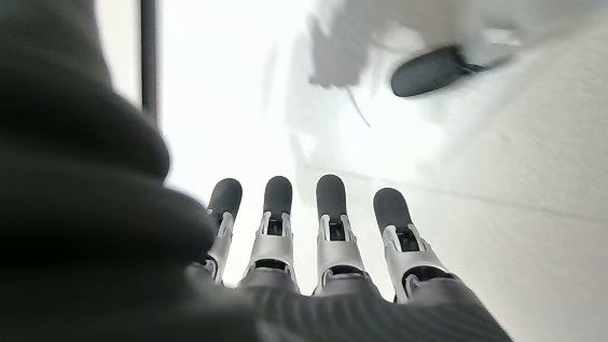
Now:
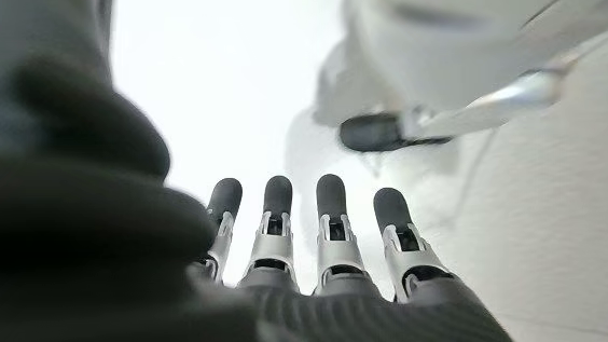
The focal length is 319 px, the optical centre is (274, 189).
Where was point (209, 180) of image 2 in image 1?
[264, 86]
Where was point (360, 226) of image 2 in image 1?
[432, 133]
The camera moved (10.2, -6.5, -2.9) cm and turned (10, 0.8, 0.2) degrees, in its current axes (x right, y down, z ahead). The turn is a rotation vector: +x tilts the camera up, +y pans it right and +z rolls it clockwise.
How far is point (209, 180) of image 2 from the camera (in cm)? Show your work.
In image 1: (264, 86)
Lens distortion: small
Without the rotation = (264, 86) rotated by (-10, -0.8, -0.2) degrees = (260, 145)
Disparity in x = 260 - 209 = 51 px
Pixels from centre = 260 - 274 = -14 px
Depth = (focal length * move right - pixels from centre * move ahead) / disparity = (319 * 10.2 - (-14) * (-2.9)) / 51 = (3253.8 - 40.6) / 51 = 3213.2 / 51 = 63.0 cm
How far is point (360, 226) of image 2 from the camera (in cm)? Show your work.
In image 1: (432, 133)
Lens distortion: small
Without the rotation = (432, 133) rotated by (-10, -0.8, -0.2) degrees = (424, 189)
Disparity in x = 424 - 360 = 64 px
Pixels from centre = 424 - 274 = 150 px
Depth = (focal length * move right - pixels from centre * move ahead) / disparity = (319 * 10.2 - 150 * (-2.9)) / 64 = (3253.8 - (-435)) / 64 = 3688.8 / 64 = 57.6 cm
